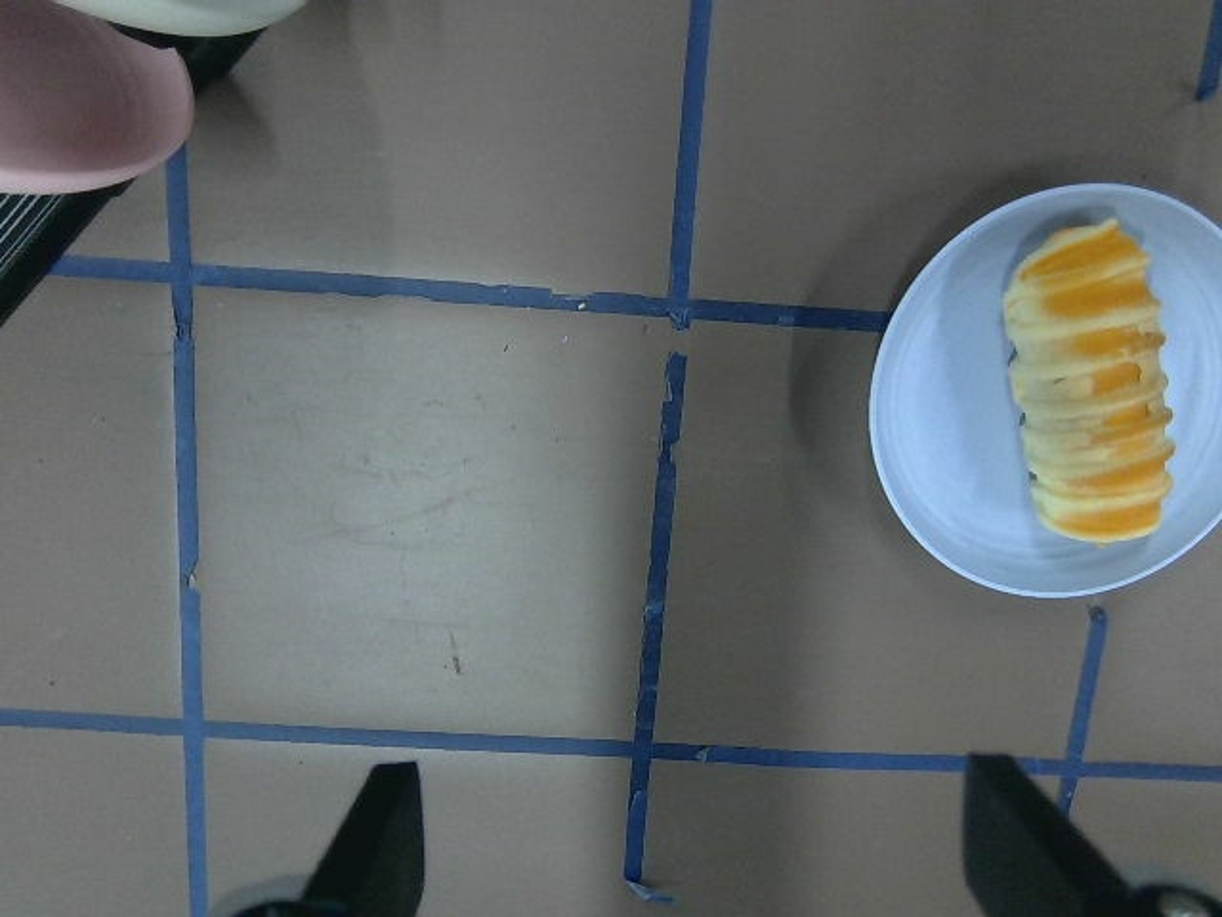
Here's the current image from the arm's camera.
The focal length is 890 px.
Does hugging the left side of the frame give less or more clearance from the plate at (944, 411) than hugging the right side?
more
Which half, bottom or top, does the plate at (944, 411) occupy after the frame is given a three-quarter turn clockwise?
top
